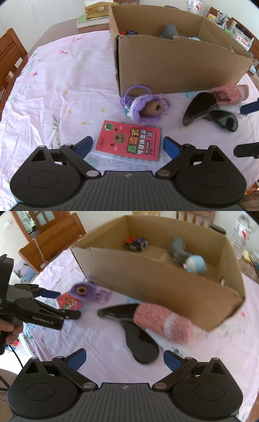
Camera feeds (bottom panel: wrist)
check: width of the pink roll @ (163, 323) < 2 cm?

No.

How far away does the pink roll @ (163, 323) sit from the point where this was shot, in centimetres?

14.0 cm.

How far is the dark cube @ (136, 243) from me, looking through this camera, in centimetres?

28.4 cm.

Of the grey toy @ (178, 250) and the cardboard box @ (161, 279), which has the smaller depth?

The cardboard box.

What's the depth to the black case @ (139, 341), in centimetres?

18.2 cm.

